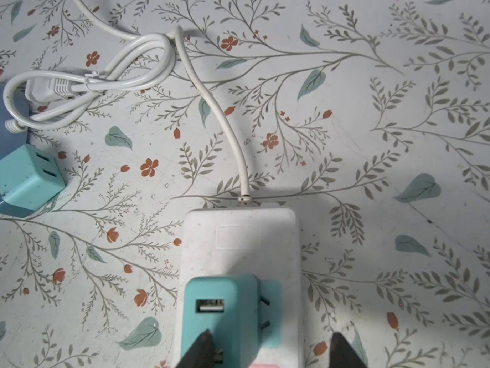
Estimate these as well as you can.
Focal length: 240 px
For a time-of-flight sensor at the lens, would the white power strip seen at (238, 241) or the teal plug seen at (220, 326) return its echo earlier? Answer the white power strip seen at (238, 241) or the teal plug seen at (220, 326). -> the teal plug
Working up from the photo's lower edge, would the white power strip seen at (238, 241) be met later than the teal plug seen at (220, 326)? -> yes
